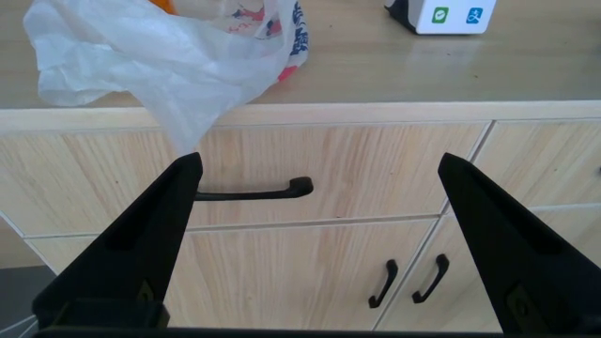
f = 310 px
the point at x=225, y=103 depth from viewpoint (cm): 17.2
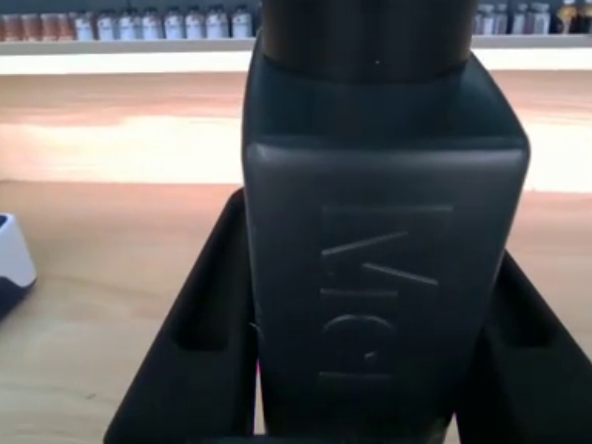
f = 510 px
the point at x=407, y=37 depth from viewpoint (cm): 6.3
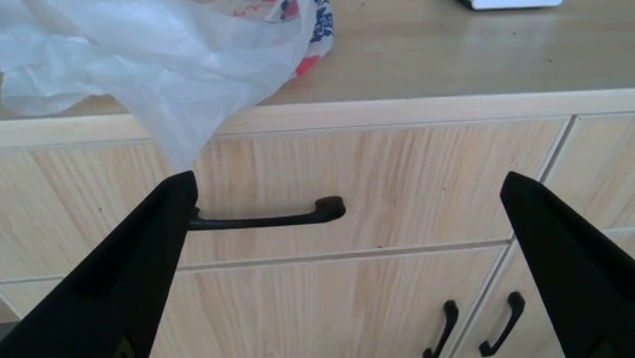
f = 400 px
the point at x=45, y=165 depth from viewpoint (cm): 23.8
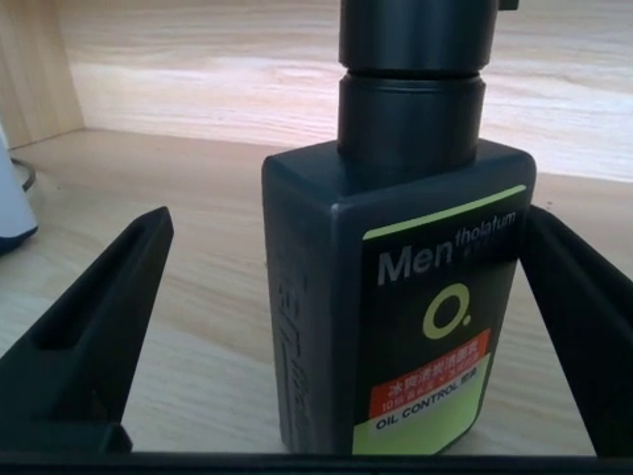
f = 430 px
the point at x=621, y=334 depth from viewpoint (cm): 7.8
